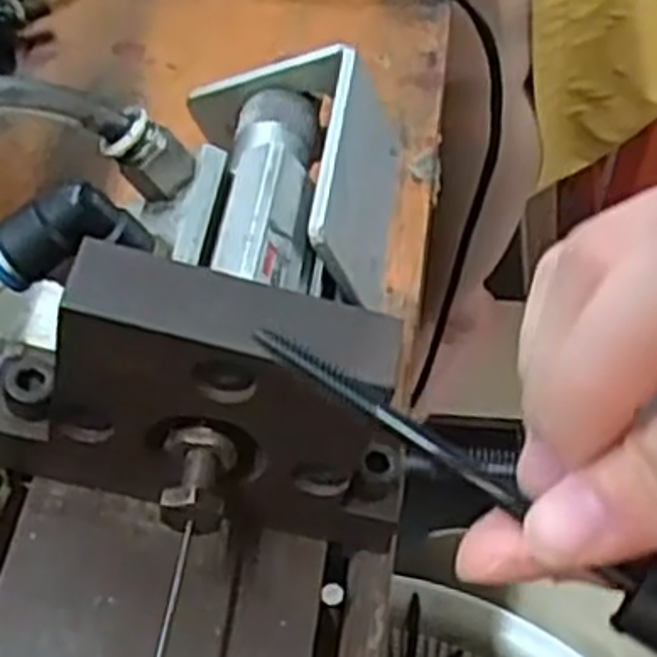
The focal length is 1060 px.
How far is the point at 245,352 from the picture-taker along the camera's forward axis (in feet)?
0.711

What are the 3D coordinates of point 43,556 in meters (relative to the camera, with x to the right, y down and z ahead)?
(-0.068, 0.055, 0.253)

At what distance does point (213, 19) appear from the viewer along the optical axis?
468 millimetres

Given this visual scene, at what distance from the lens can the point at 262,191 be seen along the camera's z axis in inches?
10.02

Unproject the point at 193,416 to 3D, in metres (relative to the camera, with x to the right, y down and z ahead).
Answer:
(-0.030, 0.020, 0.236)

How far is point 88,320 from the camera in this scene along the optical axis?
214 mm

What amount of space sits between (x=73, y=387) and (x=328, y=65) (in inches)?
5.04

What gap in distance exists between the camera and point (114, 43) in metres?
0.453

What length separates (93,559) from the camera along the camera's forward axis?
25.6cm

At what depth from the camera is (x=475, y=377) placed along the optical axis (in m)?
1.002

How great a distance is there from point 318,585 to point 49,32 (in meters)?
0.297

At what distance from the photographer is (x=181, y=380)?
0.227 metres

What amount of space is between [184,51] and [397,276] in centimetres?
15.5

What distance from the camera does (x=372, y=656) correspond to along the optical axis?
0.840 ft

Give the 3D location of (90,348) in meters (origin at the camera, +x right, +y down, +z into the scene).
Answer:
(-0.049, 0.004, 0.220)
